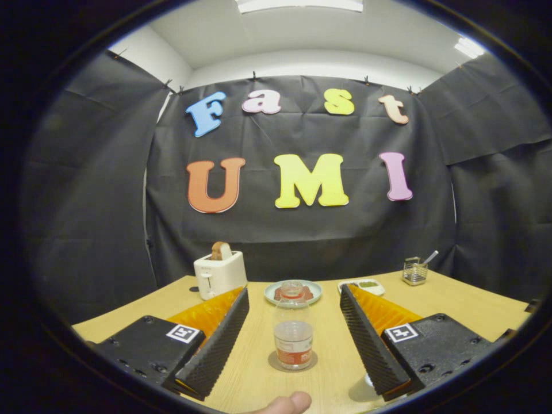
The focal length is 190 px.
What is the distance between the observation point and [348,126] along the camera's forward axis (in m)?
0.90

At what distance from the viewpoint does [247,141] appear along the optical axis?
0.92 meters

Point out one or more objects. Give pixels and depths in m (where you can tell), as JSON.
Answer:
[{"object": "light plate", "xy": [273, 295], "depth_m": 0.546}, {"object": "glass holder", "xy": [415, 271]}, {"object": "clear plastic bottle", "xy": [292, 336]}, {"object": "white toaster", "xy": [219, 274], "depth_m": 0.521}, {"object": "small white dish", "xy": [366, 284], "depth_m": 0.570}, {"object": "wooden table", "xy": [461, 310]}]

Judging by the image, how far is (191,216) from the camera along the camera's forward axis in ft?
2.85

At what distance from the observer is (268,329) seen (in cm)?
36.2

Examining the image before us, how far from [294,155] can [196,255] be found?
729 mm

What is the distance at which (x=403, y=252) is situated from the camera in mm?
767

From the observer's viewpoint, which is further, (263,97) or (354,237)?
(263,97)

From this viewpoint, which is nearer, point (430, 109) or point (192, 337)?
point (192, 337)

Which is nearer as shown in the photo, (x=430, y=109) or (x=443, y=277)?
(x=443, y=277)

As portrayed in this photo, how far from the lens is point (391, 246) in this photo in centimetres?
77.7

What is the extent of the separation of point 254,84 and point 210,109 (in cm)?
34.6

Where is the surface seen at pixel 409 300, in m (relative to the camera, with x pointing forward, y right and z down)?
(0.386, 0.390, 0.318)

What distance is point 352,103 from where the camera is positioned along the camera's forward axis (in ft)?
3.00

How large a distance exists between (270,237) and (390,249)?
0.59 metres

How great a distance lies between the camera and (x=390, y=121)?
34.51 inches

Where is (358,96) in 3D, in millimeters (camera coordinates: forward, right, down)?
(922, 500, -821)

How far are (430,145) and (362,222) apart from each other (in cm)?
79.1
